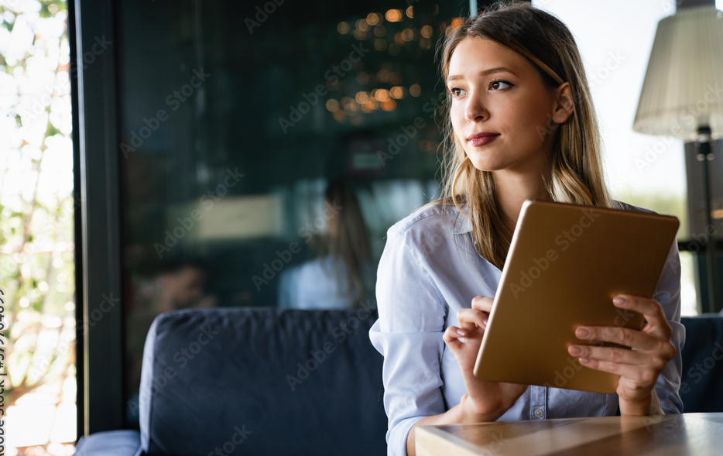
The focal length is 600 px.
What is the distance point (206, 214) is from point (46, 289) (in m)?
0.52

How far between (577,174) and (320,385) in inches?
30.2

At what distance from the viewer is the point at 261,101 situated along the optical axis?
199cm

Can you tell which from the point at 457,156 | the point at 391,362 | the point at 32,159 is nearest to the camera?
the point at 391,362

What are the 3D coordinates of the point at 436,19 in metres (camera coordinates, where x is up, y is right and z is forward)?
(0.74, 0.27, 2.13)

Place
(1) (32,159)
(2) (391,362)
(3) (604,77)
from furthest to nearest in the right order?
1. (3) (604,77)
2. (1) (32,159)
3. (2) (391,362)

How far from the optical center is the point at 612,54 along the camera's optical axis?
2287 millimetres

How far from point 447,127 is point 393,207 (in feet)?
1.66

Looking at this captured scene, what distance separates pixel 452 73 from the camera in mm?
1188

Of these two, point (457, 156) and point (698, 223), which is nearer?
point (457, 156)

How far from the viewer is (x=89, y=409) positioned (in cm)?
176

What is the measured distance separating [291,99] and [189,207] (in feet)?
1.61

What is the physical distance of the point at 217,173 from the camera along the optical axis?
6.36ft

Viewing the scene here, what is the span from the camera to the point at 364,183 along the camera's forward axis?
2051 millimetres

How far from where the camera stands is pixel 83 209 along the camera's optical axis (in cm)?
180

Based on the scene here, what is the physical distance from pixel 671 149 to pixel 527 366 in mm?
1969

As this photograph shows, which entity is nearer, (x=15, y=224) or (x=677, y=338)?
(x=677, y=338)

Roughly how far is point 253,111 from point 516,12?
1022 millimetres

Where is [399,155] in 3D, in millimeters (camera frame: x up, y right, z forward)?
(254, 134, 2083)

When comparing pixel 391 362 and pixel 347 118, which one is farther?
pixel 347 118

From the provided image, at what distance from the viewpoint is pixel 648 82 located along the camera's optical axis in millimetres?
1966

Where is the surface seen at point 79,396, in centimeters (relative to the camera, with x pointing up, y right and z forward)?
(-51, -85, 181)

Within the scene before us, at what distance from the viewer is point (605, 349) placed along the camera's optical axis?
30.1 inches
